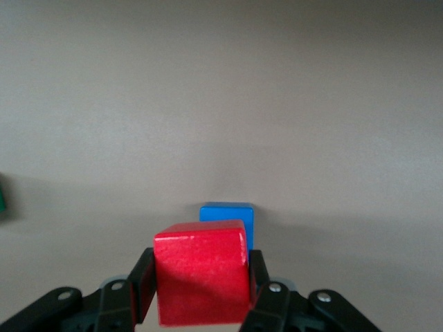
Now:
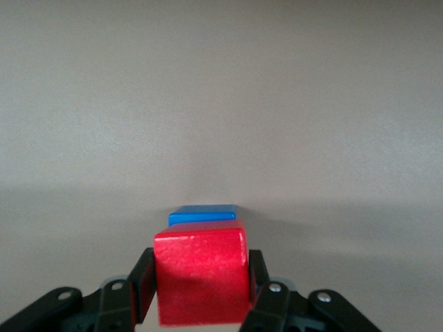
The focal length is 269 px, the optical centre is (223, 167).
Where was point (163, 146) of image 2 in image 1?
[194, 152]
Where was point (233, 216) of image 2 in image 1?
[251, 214]
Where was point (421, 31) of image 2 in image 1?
[411, 67]
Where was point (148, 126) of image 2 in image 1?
[182, 134]
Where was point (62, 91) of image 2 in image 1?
[112, 103]
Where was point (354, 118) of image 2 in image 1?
[353, 136]
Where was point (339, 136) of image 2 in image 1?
[340, 150]
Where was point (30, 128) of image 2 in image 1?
[84, 132]
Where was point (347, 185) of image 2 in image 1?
[344, 190]
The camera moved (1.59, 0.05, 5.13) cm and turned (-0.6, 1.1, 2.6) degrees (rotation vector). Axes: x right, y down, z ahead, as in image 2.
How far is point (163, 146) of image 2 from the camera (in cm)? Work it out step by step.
In image 1: (194, 152)
Lens distortion: small
Corrected for the turn = (194, 152) rotated by (0.6, -1.1, -2.6) degrees = (188, 151)
Parallax in x = 188 - 163 = 25 px
Pixels from centre = 188 - 223 = -35 px
Depth = (focal length * move right - pixels from centre * move ahead) / parallax = (269 * 1.59 - (-35) * 5.13) / 25 = (427.71 - (-179.55)) / 25 = 607.26 / 25 = 24.3 cm
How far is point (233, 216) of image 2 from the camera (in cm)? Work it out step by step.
In image 1: (251, 214)
Lens distortion: small
Corrected for the turn = (251, 214) rotated by (0.6, -1.1, -2.6) degrees = (248, 210)
Parallax in x = 248 - 233 = 15 px
Pixels from centre = 248 - 223 = 25 px
Depth = (focal length * move right - pixels from centre * move ahead) / parallax = (269 * 1.59 - 25 * 5.13) / 15 = (427.71 - 128.25) / 15 = 299.46 / 15 = 20.0 cm
